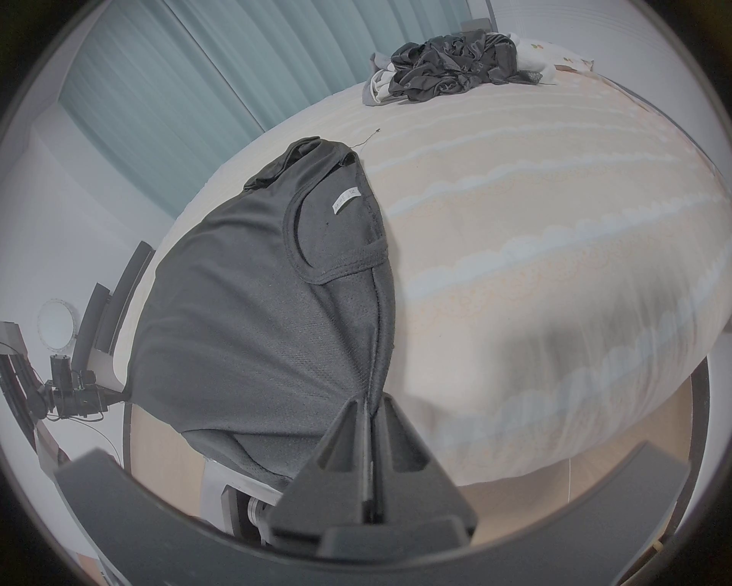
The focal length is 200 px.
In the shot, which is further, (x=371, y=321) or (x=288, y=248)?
(x=288, y=248)

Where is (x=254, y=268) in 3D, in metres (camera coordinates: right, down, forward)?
(-0.108, -0.024, 0.176)

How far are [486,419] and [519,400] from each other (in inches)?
0.68

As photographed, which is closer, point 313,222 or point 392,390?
point 392,390

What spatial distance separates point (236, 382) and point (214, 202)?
0.588m

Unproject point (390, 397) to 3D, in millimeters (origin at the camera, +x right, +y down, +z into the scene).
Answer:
(11, 48, 83)

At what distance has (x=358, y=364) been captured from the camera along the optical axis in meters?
0.101

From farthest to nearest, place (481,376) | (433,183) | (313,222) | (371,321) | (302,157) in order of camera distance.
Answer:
1. (302,157)
2. (313,222)
3. (433,183)
4. (371,321)
5. (481,376)

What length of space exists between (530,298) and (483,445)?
0.074 meters

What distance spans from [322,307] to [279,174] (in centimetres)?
27.8

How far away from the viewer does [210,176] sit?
1.438m

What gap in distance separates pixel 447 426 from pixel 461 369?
0.091 feet

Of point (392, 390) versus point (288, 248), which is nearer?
point (392, 390)

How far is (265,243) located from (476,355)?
203 millimetres

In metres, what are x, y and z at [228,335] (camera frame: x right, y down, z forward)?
(-0.116, 0.036, 0.146)

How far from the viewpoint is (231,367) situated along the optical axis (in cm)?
13.1

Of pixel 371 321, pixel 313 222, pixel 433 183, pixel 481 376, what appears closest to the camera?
pixel 481 376

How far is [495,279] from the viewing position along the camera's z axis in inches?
3.73

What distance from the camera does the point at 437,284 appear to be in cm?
10.8

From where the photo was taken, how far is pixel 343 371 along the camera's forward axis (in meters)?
0.101

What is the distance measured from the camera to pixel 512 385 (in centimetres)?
7.2

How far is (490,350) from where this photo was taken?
0.269 feet

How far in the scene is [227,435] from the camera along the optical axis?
4.24 inches
